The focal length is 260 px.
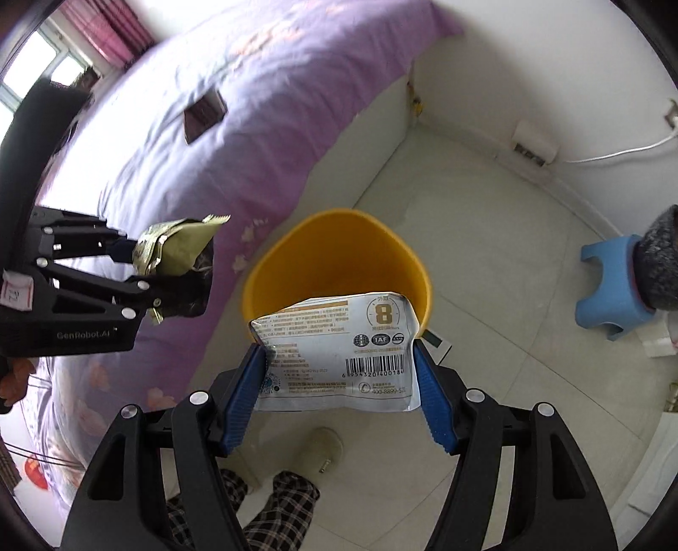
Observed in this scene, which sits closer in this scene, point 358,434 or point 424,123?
point 358,434

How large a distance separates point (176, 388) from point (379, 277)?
0.414 m

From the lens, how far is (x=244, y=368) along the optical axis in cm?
8.9

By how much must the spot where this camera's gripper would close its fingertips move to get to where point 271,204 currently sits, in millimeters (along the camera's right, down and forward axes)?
(-93, -139, 210)

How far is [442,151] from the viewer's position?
0.743 meters

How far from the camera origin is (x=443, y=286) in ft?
2.108

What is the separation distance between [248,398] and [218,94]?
1.495 feet

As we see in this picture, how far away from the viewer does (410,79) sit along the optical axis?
1.849 feet

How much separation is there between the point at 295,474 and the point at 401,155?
0.977 metres

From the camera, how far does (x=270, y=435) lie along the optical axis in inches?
24.49

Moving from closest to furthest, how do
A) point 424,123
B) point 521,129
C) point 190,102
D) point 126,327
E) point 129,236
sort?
1. point 126,327
2. point 129,236
3. point 190,102
4. point 521,129
5. point 424,123

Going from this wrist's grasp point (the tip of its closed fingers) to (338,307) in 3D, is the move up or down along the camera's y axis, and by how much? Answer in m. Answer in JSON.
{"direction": "up", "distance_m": 0.024}

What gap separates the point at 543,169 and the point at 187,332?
0.989 m

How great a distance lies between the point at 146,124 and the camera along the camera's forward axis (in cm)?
39.4

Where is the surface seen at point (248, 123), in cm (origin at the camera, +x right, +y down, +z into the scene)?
(-11.4, -19.6, 27.3)

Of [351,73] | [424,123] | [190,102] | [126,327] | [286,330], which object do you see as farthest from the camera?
[424,123]

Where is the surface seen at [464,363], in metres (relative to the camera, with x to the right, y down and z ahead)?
(0.320, 0.216, 0.582)

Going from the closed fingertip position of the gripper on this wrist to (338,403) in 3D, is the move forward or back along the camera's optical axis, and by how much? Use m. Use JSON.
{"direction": "back", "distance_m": 0.022}

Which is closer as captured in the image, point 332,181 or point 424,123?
point 332,181

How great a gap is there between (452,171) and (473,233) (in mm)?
222

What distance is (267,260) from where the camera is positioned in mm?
334

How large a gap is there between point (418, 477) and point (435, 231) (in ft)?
2.239

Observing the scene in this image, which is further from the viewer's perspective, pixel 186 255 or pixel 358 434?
pixel 358 434

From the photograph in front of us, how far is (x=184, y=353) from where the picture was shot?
32.4 cm

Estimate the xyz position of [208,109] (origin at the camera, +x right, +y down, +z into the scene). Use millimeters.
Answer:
(-207, -270, 311)

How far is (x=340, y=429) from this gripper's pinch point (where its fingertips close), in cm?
58.6

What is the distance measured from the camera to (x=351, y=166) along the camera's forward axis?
59.2 cm
